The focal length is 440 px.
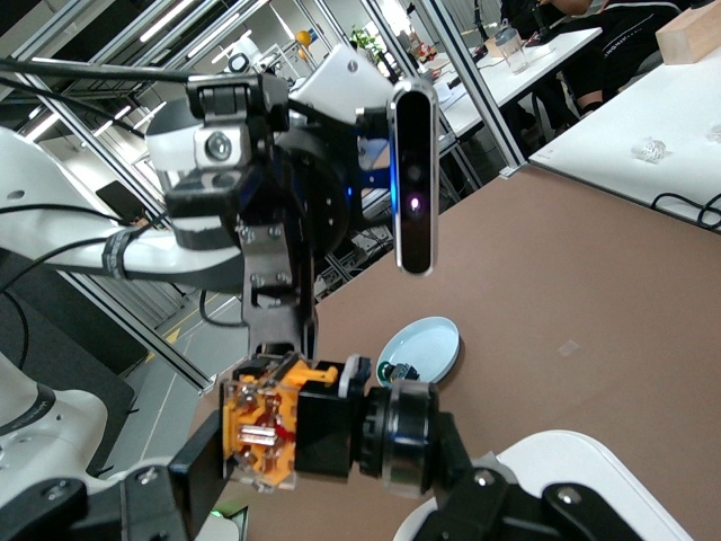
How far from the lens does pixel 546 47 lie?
195.1 centimetres

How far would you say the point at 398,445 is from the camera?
0.383ft

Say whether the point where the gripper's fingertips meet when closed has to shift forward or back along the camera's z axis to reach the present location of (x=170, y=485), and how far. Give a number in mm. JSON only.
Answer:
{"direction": "back", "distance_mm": 56}

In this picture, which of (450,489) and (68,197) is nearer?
(450,489)

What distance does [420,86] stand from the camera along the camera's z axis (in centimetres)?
20.9

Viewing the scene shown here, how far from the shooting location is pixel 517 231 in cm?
99.8

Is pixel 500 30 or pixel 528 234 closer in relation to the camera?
pixel 528 234

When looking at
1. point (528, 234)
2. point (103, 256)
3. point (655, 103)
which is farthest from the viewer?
point (655, 103)

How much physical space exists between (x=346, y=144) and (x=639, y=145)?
3.155 feet

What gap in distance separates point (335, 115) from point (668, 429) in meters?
0.520

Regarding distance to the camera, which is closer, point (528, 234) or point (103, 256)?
point (103, 256)

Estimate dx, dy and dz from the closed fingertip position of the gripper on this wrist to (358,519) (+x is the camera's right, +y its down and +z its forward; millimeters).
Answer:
(4, 319, 500)

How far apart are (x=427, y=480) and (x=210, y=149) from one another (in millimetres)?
179

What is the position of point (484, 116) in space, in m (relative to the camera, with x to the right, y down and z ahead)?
(0.328, -0.420, 1.172)

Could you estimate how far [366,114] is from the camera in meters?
0.246

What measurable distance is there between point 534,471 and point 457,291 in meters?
0.600

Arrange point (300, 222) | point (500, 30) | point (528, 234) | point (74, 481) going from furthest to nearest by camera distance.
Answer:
point (500, 30)
point (528, 234)
point (300, 222)
point (74, 481)

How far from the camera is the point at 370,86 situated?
0.262 meters

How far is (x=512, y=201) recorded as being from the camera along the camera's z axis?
3.678ft

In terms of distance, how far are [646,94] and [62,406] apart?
56.52 inches

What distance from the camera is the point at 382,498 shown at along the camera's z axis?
0.665 metres

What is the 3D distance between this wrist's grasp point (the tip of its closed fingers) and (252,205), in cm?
14.1

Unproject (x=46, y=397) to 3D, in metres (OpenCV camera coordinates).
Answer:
(-0.462, 0.183, 0.630)

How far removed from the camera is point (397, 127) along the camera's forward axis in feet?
0.708

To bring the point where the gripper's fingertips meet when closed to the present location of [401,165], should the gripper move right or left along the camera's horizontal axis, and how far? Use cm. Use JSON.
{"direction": "right", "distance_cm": 3.0}

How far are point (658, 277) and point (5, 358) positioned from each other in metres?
0.950

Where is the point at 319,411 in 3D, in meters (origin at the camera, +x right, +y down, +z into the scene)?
(-0.012, 0.038, 0.117)
